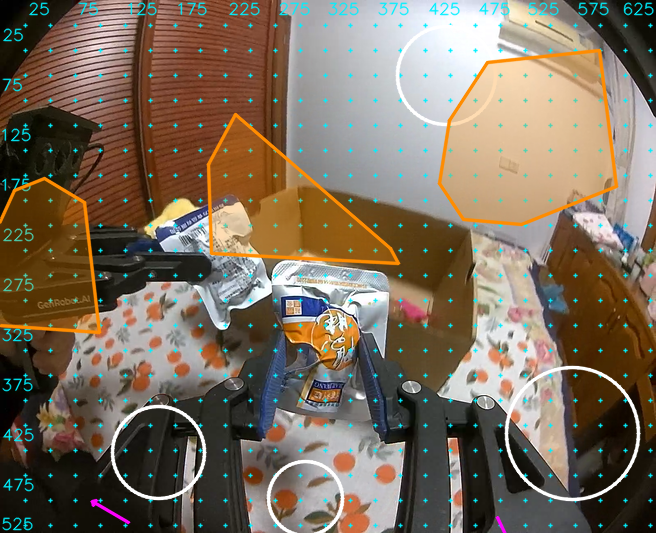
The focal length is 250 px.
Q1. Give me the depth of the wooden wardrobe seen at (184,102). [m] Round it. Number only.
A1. 0.68

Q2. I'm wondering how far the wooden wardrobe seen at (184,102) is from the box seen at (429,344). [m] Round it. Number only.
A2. 1.03

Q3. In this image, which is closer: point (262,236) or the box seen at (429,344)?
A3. box seen at (429,344)

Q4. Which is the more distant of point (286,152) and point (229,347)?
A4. point (286,152)

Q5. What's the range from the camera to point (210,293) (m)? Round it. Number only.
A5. 0.16

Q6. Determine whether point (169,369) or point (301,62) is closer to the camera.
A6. point (169,369)

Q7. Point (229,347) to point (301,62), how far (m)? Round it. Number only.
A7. 2.40

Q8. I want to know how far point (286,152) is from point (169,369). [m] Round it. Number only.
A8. 2.36

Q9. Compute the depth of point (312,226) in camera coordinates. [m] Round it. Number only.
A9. 0.46

